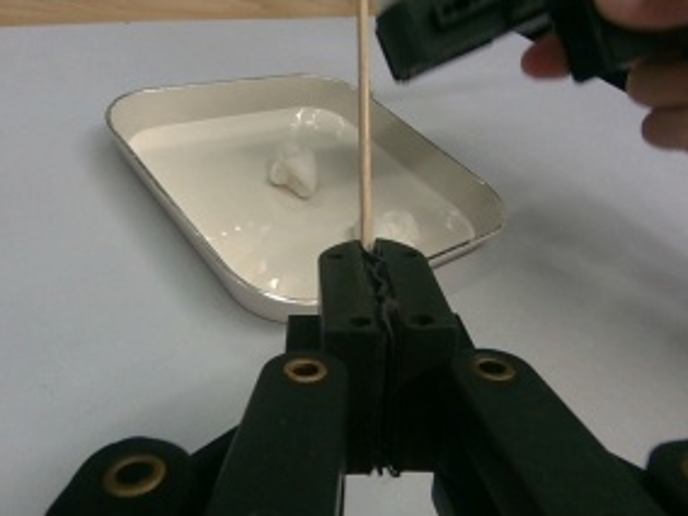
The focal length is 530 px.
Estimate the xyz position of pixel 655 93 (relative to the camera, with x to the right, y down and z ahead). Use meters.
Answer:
(0.113, -0.060, 0.197)

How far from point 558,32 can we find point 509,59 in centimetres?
32.6

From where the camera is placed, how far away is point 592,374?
0.712 ft

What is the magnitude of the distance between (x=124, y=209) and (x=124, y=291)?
0.046m

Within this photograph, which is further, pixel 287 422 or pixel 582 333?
pixel 582 333

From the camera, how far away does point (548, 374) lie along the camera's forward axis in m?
0.210

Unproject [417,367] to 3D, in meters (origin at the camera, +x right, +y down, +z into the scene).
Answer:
(0.011, 0.016, 0.079)

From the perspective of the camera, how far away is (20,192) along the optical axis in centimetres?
20.3

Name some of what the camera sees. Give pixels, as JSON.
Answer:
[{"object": "upright wooden skewer", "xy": [362, 112]}]

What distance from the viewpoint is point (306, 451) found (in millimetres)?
59

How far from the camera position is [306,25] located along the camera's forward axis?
1.399 ft

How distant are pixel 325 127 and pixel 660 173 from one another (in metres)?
0.256

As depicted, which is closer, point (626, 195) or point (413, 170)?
point (413, 170)

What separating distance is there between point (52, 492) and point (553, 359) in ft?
0.602

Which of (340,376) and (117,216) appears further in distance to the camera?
(117,216)

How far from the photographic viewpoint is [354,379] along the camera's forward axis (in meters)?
0.079

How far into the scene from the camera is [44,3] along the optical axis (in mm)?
374

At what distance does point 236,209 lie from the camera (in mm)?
228
